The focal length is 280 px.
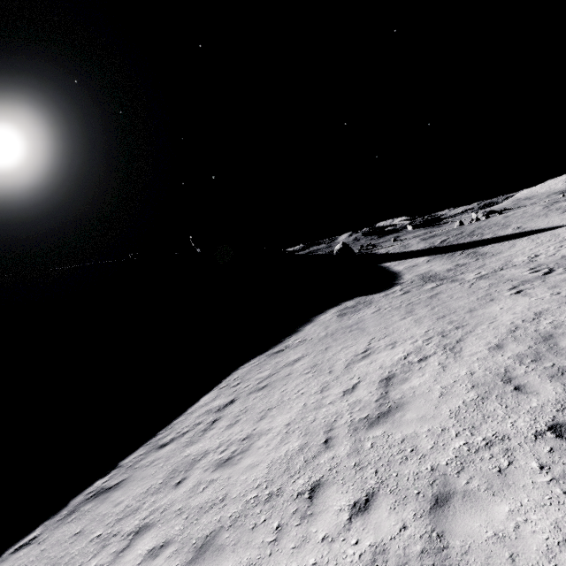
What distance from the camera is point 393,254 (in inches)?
1753

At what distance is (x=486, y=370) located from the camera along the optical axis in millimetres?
6785

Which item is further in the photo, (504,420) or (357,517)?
(504,420)

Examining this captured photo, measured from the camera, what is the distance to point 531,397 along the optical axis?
538 centimetres

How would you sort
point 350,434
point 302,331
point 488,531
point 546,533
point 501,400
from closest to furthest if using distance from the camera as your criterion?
point 546,533 → point 488,531 → point 501,400 → point 350,434 → point 302,331

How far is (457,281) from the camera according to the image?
18406 millimetres

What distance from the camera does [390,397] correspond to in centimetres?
740

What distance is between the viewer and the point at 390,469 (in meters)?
5.09

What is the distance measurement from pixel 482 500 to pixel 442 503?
0.51m

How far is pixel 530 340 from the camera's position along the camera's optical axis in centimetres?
751

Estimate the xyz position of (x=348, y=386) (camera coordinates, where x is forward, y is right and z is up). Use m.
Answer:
(8.91, 2.05, -3.27)

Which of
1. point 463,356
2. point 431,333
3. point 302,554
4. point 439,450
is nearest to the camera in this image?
point 302,554

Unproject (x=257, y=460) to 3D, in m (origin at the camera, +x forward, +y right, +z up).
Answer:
(7.03, -0.63, -4.41)

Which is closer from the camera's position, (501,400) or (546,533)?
(546,533)

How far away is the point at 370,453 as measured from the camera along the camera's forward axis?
570 cm

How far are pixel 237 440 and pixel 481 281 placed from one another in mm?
15597

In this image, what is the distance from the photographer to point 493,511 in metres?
3.70

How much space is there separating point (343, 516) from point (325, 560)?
27.4 inches

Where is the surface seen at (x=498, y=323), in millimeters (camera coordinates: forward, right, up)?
(9289, 7068, -1321)

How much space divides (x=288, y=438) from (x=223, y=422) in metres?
3.46

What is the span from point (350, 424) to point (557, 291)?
9.55 metres

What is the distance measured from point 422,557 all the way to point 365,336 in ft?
32.3

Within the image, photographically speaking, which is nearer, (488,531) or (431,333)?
(488,531)
